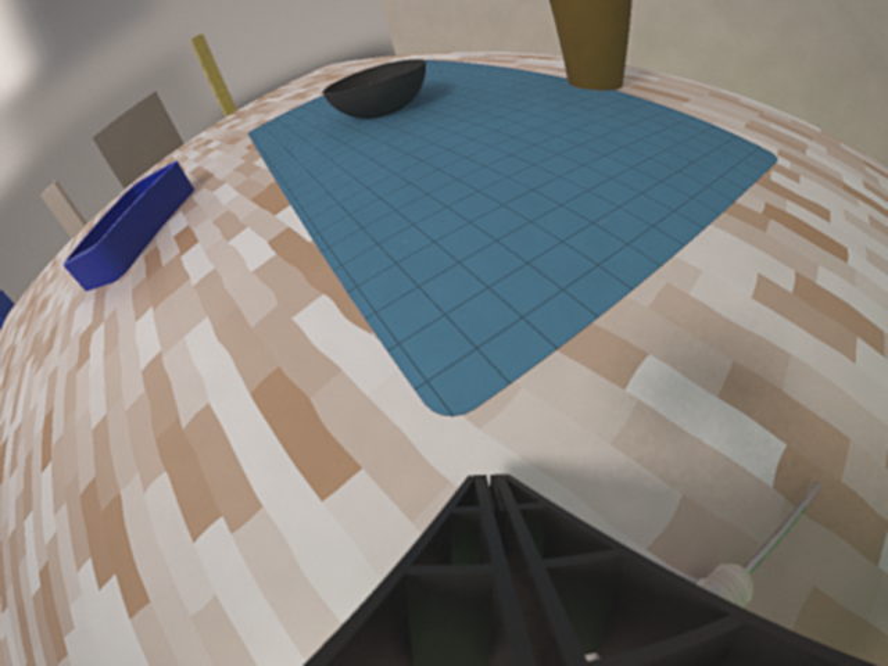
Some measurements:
Q: my fingertips and the bowl located at x=378, y=93, less than 20 centimeters apart?
a: Yes
b: No
A: b
Q: Along the hand's own axes, what displacement gets it to the cup located at x=593, y=40?
a: right by 12.3 centimeters; up by 30.3 centimeters; forward by 17.4 centimeters
b: left by 12.3 centimeters; up by 30.3 centimeters; forward by 17.4 centimeters
c: right by 12.3 centimeters; down by 30.3 centimeters; forward by 17.4 centimeters
d: left by 12.3 centimeters; down by 30.3 centimeters; forward by 17.4 centimeters
A: a
Q: To point the jaws dead-on at the spot at pixel x=139, y=525, how much should they move horizontally and vertically in the end effector's frame?
a: left by 14.8 centimeters; up by 4.3 centimeters
b: left by 14.8 centimeters; down by 4.3 centimeters
c: right by 14.8 centimeters; down by 4.3 centimeters
d: right by 14.8 centimeters; up by 4.3 centimeters
A: b
Q: Self-check: in my camera frame, up or down to aim at the tray located at x=129, y=228?
a: up
b: down
A: a
Q: How much distance separates the camera from the tray located at x=129, y=228?
a: 13.9 centimeters
b: 27.2 centimeters
c: 53.2 centimeters
A: b
Q: sideways and vertical correction to aim the gripper at the spot at pixel x=78, y=380?
a: right by 29.5 centimeters; up by 0.3 centimeters
b: left by 29.5 centimeters; up by 0.3 centimeters
A: b
